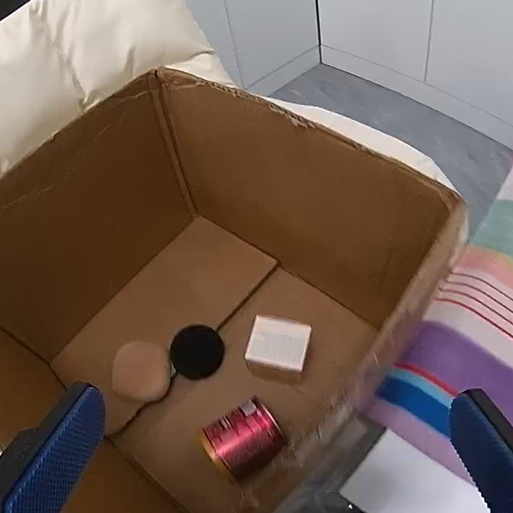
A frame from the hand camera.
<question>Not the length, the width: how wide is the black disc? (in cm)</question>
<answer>5.7 cm</answer>
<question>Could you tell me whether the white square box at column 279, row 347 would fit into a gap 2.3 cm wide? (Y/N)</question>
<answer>N</answer>
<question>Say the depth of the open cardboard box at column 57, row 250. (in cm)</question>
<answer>About 36.4 cm from the camera.</answer>
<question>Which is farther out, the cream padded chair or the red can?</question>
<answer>The cream padded chair is further.</answer>
